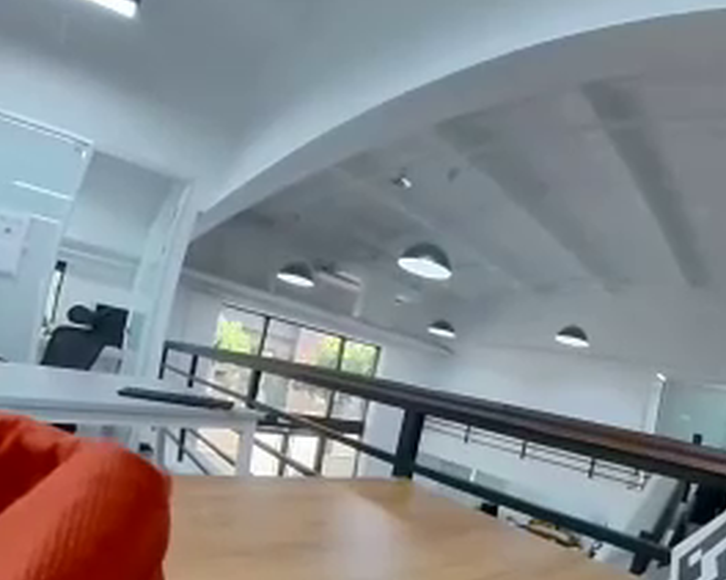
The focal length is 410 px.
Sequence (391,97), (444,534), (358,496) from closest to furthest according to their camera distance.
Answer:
(444,534), (358,496), (391,97)

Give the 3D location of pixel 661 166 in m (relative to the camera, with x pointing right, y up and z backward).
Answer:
(2.132, 1.137, -2.763)

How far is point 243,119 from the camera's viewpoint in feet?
13.178

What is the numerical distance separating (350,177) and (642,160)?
2.976 meters

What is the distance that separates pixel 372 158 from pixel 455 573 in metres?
4.282

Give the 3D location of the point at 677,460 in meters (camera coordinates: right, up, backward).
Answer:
(0.543, -0.278, -0.541)

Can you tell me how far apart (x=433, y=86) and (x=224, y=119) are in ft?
9.049

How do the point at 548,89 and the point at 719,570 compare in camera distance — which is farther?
the point at 548,89

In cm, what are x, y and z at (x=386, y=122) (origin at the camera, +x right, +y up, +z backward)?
(7.1, 75.6, -200.9)

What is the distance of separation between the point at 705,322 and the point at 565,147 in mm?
2876

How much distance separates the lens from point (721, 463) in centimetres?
48.1

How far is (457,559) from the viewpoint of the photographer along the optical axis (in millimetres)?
502

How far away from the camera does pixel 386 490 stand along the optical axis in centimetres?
85.3

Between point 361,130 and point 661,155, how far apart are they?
7.194 feet

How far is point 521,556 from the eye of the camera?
51.8 centimetres

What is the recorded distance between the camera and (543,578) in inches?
17.26

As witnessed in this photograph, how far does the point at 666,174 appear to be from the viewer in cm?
279.4

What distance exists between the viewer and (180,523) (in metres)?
0.540

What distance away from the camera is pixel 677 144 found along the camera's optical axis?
2486 millimetres

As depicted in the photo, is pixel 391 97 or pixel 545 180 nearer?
pixel 391 97

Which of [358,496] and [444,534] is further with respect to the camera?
[358,496]

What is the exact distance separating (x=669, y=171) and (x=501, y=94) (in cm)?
216.8

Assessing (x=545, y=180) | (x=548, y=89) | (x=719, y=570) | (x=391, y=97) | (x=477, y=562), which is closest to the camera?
(x=719, y=570)
